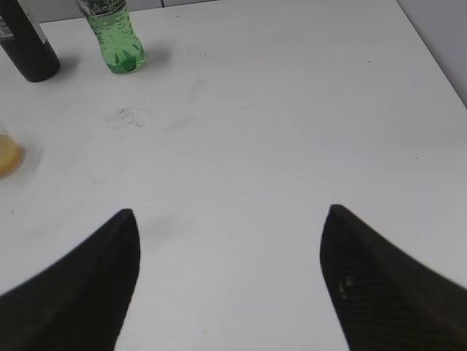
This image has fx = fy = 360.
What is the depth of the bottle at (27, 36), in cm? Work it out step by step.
Physical size: about 5.6 cm
Endpoints: (5, 50), (40, 29)
Apparent size = sqrt((40 - 5)^2 + (50 - 29)^2) = 41 px
Depth = focal length * physical size / apparent size = 360 * 5.6 / 41 = 49.2 cm
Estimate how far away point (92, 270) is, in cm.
8.2
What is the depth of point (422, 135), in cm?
41.8
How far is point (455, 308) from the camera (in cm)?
6.6
